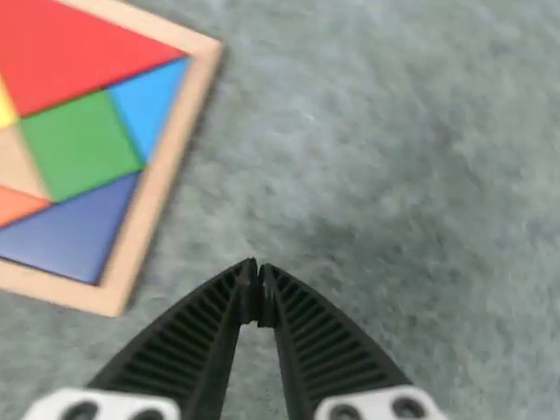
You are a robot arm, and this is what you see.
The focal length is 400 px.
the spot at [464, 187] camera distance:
194 mm
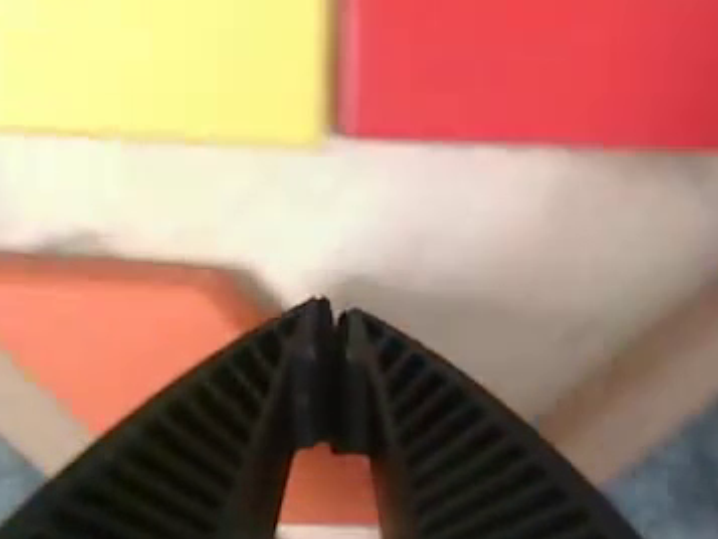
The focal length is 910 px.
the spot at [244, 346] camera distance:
113 mm
